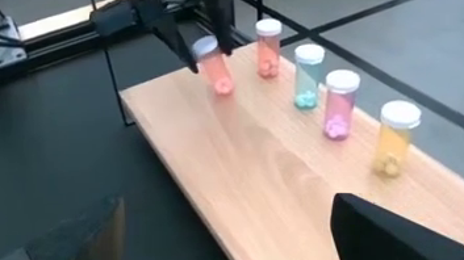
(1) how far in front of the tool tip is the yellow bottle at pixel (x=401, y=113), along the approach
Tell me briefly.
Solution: 21.2cm more.
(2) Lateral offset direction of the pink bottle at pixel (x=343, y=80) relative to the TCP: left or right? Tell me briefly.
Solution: Right for the pink bottle at pixel (x=343, y=80).
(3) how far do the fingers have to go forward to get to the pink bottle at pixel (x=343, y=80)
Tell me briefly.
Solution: 26.3cm in the pointing direction.
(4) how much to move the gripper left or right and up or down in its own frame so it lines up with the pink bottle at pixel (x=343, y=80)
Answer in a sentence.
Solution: Move 12.5cm to the right and 2.7cm down.
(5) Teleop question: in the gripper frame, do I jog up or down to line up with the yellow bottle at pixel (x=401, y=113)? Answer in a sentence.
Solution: It's down in the gripper's frame.
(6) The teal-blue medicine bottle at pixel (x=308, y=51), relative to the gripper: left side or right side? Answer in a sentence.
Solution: Pretty sure it's right.
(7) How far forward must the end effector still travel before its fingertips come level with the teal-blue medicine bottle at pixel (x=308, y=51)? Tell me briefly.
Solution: 31.7cm in the pointing direction.
